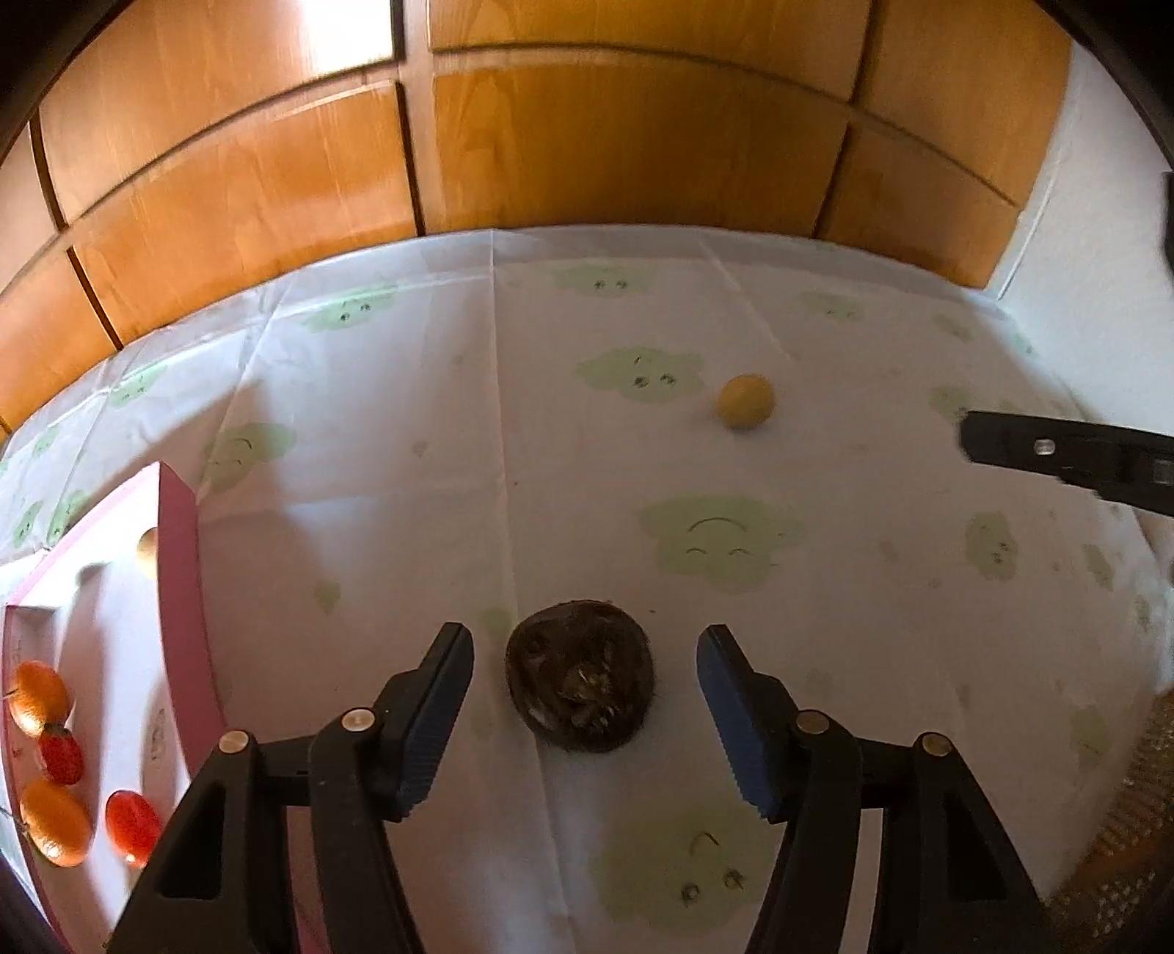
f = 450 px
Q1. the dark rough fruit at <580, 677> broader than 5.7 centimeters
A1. no

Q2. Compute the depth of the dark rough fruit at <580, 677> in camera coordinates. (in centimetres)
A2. 11.5 centimeters

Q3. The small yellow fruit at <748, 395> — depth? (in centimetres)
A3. 19.0 centimeters

